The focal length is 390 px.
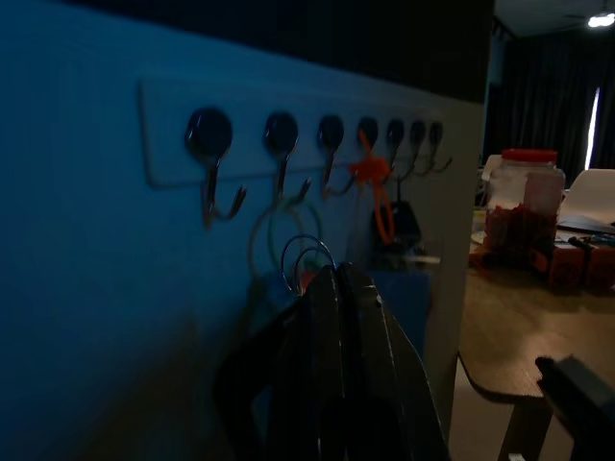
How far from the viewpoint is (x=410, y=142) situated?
300 millimetres

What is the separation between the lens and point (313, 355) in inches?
2.87

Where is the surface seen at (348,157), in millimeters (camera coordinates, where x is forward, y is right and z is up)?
(231, 24, 44)

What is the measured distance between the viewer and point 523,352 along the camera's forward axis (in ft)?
1.682

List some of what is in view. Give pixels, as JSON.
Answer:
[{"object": "key ring", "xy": [306, 258]}]

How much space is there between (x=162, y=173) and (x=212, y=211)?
1.05 inches

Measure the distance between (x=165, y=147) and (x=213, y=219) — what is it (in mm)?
35

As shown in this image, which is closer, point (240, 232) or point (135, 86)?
point (135, 86)

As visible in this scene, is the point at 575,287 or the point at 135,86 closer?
the point at 135,86

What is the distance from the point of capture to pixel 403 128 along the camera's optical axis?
28.6cm

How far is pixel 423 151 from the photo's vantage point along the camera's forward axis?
32.1 cm

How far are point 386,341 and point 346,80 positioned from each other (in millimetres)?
182

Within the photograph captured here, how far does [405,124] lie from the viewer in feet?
0.948

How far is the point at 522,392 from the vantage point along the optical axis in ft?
1.431

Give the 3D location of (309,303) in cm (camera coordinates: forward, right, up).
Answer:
(8.7, 0.0, -1.6)

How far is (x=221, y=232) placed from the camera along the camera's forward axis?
0.159 metres

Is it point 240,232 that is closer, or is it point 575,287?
point 240,232
